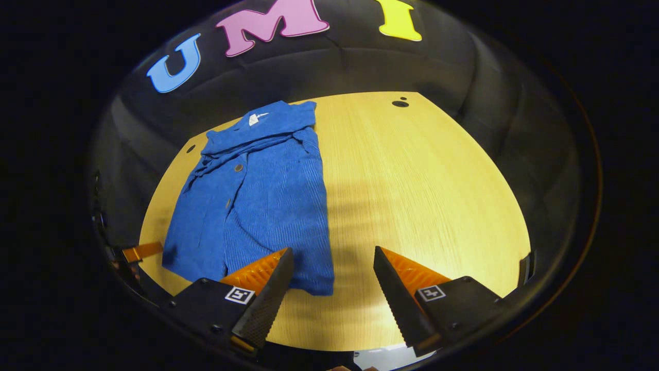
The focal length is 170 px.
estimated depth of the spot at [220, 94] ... 42.8 centimeters
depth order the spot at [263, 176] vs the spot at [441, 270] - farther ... the spot at [263, 176]
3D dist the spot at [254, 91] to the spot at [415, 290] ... 70.9 centimeters
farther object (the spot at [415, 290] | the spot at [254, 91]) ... the spot at [254, 91]
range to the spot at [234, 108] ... 51.6 centimeters
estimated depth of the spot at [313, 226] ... 20.5 centimeters
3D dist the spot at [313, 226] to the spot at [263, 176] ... 15.5 centimeters
